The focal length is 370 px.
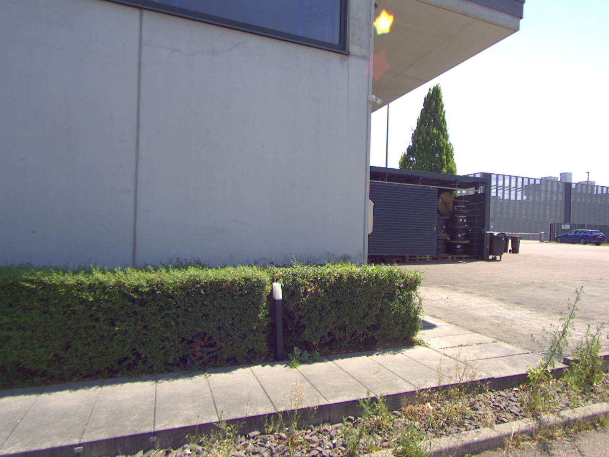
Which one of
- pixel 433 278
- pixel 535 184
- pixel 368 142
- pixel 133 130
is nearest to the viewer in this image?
pixel 133 130

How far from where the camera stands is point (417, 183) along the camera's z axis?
607 inches

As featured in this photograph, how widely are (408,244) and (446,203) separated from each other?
414 centimetres

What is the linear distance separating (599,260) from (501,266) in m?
6.19

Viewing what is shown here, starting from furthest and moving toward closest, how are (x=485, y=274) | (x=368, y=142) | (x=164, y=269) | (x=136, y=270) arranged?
(x=485, y=274), (x=368, y=142), (x=136, y=270), (x=164, y=269)

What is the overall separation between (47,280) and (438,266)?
12.4 m

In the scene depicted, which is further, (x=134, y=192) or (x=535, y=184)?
(x=535, y=184)

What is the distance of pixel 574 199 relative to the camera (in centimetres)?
5973

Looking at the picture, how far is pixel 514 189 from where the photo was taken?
181 feet

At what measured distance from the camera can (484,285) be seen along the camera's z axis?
8.93m

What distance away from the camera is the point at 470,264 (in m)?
13.9

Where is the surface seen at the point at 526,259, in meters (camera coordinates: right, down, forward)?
(9.71, 1.28, 16.27)

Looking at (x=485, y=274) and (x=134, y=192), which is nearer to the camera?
(x=134, y=192)

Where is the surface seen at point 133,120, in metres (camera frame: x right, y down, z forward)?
(-1.95, -1.18, 4.30)

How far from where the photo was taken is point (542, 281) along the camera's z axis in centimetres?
983

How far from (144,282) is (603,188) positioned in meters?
78.6

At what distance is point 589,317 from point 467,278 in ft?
13.3

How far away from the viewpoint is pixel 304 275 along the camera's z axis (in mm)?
3986

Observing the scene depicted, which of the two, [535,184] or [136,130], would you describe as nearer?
[136,130]

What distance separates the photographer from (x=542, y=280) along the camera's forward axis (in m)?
10.0

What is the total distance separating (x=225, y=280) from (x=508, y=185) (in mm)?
59963

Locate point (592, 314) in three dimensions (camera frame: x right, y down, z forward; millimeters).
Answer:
(4623, 1328, 5958)

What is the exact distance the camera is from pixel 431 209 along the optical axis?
1570cm
